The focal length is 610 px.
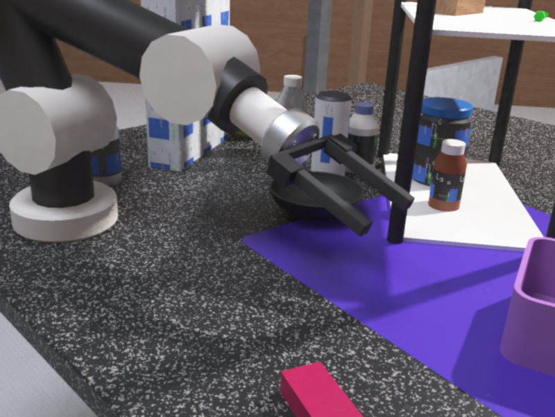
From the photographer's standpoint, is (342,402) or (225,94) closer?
(342,402)

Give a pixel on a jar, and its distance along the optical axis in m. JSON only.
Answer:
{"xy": [438, 128], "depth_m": 0.882}

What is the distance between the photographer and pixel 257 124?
0.63m

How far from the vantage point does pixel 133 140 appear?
109.3 cm

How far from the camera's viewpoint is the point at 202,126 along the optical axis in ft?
3.31

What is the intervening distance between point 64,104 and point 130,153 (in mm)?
345

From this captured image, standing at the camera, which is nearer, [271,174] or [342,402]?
[342,402]

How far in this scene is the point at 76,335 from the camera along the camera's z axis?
1.831 ft

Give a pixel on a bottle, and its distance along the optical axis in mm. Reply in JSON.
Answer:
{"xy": [448, 176], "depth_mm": 819}

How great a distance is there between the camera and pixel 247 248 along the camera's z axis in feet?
2.39

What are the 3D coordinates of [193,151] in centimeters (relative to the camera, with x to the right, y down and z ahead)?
(-13.7, -9.2, 99.1)

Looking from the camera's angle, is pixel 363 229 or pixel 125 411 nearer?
pixel 125 411

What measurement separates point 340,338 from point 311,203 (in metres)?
0.31

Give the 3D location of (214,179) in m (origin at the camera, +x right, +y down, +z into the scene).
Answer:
(-0.097, -0.044, 0.931)

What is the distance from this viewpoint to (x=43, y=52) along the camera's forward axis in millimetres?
682

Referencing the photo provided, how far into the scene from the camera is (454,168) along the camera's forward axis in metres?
0.81

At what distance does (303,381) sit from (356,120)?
557 millimetres

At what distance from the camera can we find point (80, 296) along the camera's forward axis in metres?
0.62

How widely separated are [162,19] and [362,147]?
0.41m
